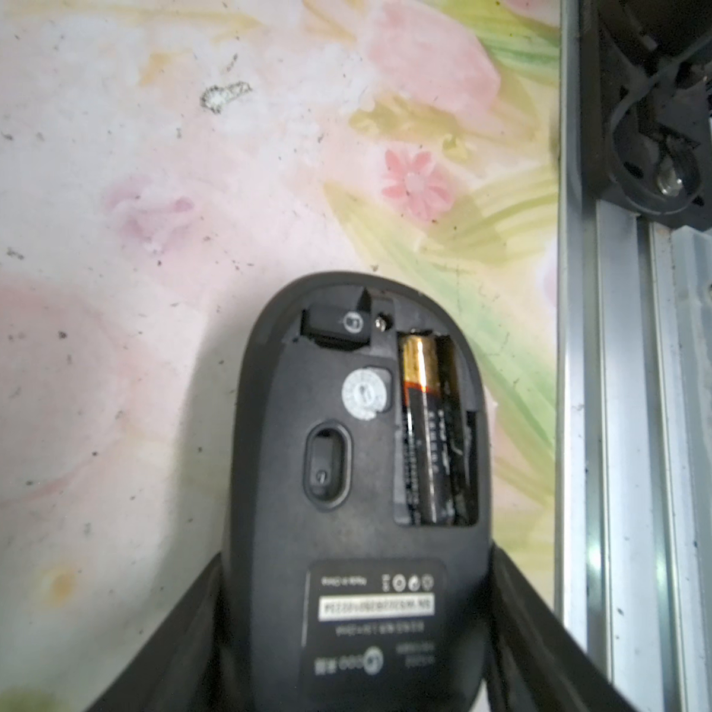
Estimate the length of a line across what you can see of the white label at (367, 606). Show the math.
Real size ~ 2.2 cm
Edge pixels: (318, 608), (434, 605)
Apparent size = sqrt((434 - 318)**2 + (608 - 605)**2) = 116 px
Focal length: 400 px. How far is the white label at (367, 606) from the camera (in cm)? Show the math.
Distance = focal length * real size / apparent size = 400 * 2.2 / 116 = 7.6 cm
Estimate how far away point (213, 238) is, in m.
0.12
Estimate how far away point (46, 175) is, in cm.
10.7
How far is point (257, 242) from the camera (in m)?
0.12
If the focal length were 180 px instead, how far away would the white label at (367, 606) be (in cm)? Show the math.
Distance = focal length * real size / apparent size = 180 * 2.2 / 116 = 3.4 cm
